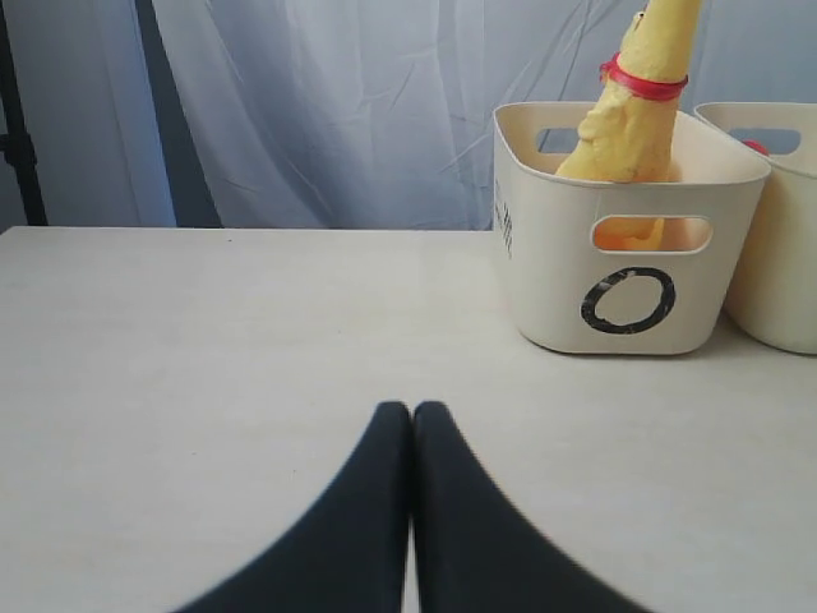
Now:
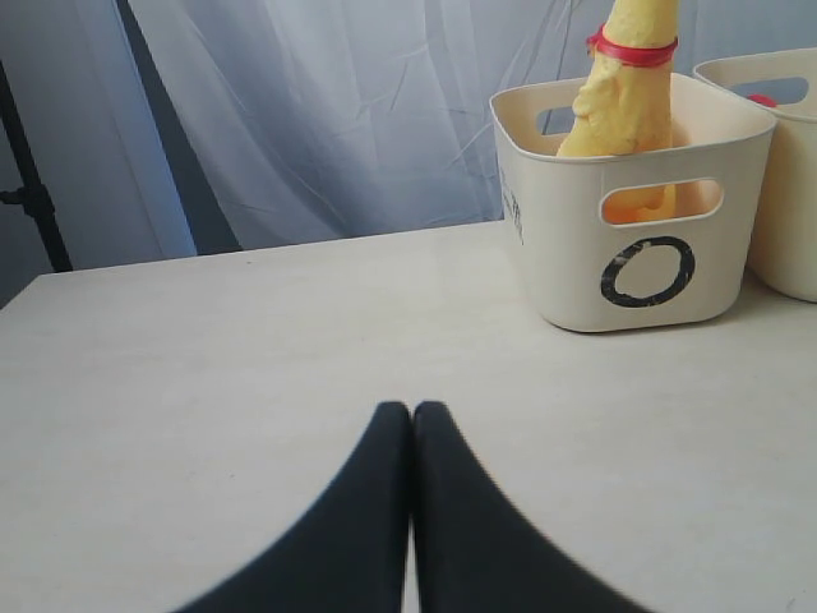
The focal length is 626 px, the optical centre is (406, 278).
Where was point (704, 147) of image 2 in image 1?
[698, 186]
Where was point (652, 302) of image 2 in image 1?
[630, 330]
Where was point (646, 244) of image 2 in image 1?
[631, 273]
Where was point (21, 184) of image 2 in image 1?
[5, 131]
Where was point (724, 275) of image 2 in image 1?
[701, 312]
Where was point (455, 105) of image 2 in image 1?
[456, 111]
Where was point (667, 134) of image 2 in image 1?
[664, 168]
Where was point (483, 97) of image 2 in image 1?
[485, 107]
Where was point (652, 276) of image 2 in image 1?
[633, 305]
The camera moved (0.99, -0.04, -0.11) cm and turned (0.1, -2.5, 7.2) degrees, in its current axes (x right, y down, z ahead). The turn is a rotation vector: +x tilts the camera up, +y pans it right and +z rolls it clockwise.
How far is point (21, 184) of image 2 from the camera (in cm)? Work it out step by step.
Same point in image 1: (5, 131)
Lens distortion: small
Without the rotation = (5, 131) rotated by (-0.1, 2.5, -7.2) degrees = (28, 184)
Parallax in x = 28 - 21 = 7 px, too small to triangulate
Estimated depth ≈ 87.8 cm
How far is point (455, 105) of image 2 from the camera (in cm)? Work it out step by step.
Same point in image 1: (456, 111)
Lens distortion: small
Without the rotation = (456, 111) rotated by (-0.1, 2.5, -7.2) degrees = (462, 105)
Parallax in x = 462 - 455 = 7 px, too small to triangulate
Estimated depth ≈ 81.8 cm
